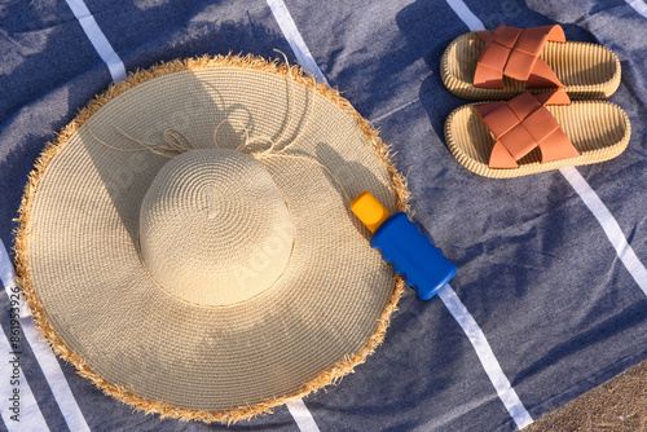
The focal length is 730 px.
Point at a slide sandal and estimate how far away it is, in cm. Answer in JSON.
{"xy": [535, 133], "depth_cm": 104.1}
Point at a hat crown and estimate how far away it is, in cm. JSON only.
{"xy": [215, 228], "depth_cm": 86.9}
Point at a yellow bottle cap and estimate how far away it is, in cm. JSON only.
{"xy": [369, 211], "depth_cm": 98.3}
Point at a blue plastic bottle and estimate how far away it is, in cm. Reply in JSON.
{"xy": [404, 247], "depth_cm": 98.3}
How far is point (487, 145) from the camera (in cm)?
109.2
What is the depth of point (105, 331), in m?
0.948
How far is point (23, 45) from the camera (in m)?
1.096
